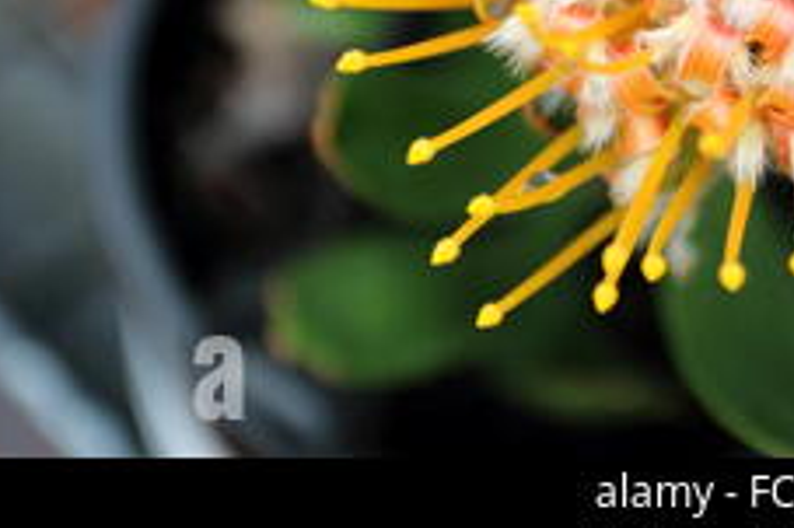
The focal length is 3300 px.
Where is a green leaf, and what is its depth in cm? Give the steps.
Location: (435, 309)
Edge pixels: (267, 305), (610, 326)
Apparent size = √((610 − 267)² + (326 − 305)²) = 344 px
True size ≈ 6.2 cm
Depth = focal length × true size / apparent size = 3300 × 6.2 / 344 = 59.5 cm
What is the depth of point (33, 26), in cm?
87.1
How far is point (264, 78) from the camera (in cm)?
71.2
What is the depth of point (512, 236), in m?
0.602
